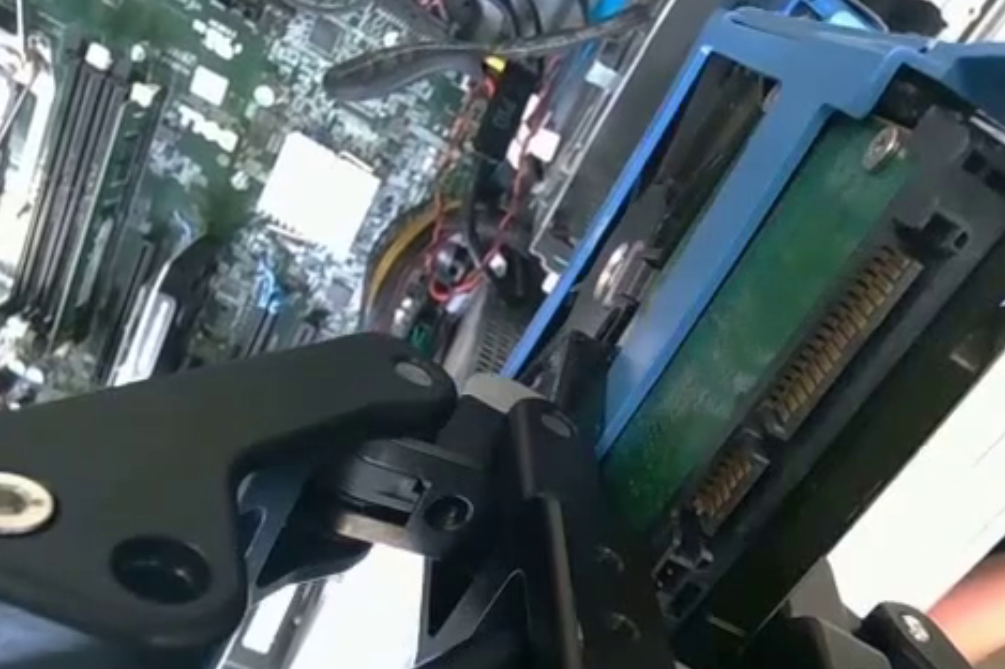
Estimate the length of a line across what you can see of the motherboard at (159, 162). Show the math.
Actual size ≈ 20.1 cm
Endpoints: (3, 162), (440, 162)
Size in the image = 440 - 3 = 437 px
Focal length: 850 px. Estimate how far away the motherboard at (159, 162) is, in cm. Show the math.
Distance = focal length * actual size / size in the image = 850 * 20.1 / 437 = 39.1 cm
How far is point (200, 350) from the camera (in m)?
0.439
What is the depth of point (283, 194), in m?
0.392
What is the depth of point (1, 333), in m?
0.423
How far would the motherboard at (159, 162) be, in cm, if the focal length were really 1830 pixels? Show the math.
Distance = focal length * actual size / size in the image = 1830 * 20.1 / 437 = 84.2 cm
